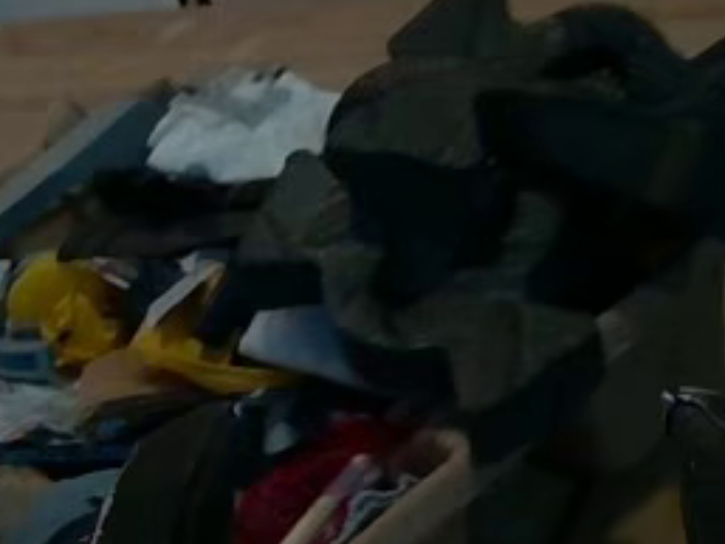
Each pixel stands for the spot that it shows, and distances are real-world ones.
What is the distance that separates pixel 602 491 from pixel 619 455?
13 mm

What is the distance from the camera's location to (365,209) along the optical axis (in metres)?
0.209

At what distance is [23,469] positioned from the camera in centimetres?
27.9

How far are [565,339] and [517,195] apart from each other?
0.094 feet

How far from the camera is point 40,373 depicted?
12.50 inches

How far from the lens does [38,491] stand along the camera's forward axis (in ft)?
0.878

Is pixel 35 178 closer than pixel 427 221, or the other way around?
pixel 427 221

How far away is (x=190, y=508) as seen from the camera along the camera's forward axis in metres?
0.086

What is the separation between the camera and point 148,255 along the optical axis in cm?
31.2

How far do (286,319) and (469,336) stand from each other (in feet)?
0.139

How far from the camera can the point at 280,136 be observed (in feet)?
1.076

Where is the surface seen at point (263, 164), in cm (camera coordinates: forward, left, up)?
(31.6, 2.8, 3.0)

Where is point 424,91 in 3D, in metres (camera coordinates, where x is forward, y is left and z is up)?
(0.213, -0.011, 0.034)

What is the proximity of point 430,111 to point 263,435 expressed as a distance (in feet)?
0.244

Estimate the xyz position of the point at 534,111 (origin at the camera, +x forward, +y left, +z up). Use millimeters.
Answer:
(208, -31, 29)

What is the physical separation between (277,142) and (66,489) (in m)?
0.115

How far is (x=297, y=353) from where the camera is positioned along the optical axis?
22.3cm

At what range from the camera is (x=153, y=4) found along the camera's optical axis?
1.021m

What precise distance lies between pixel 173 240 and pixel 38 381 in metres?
0.055

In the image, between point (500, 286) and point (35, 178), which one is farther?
point (35, 178)

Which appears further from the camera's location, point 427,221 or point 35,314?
point 35,314
